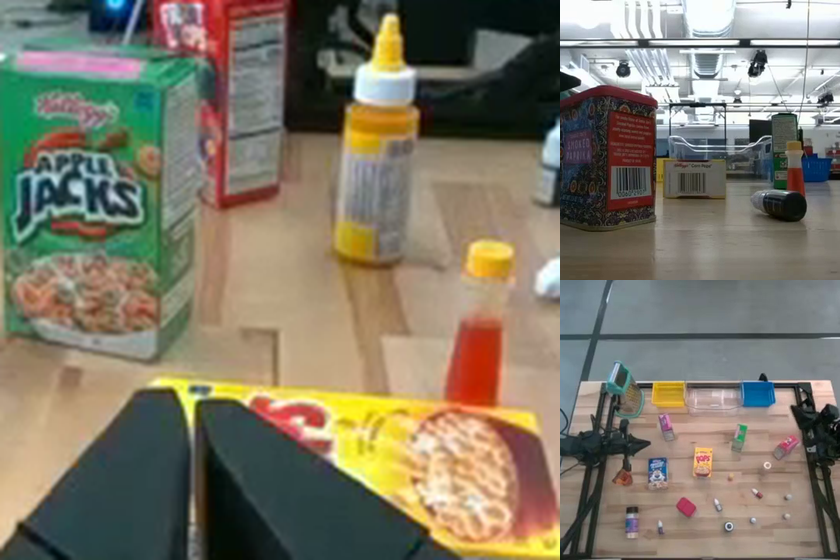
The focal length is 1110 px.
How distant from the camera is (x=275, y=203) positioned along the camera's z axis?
2.091 feet

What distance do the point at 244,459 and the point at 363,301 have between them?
46.3cm

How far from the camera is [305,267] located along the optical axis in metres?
0.577

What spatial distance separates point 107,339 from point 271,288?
3.89 inches

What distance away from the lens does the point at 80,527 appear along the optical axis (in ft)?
0.247

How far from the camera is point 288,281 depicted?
22.25 inches

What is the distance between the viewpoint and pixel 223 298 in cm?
54.4

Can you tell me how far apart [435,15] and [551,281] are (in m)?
0.509

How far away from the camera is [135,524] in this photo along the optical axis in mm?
77

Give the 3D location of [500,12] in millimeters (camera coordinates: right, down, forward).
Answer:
(182, -230, 982)

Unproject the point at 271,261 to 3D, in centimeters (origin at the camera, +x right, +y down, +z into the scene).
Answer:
(-0.7, -1.0, 58.2)

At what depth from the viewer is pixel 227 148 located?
640mm

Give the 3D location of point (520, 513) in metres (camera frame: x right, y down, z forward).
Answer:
(0.060, 0.060, 0.304)

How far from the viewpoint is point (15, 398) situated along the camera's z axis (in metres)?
0.458

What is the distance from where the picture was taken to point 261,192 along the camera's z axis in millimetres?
653
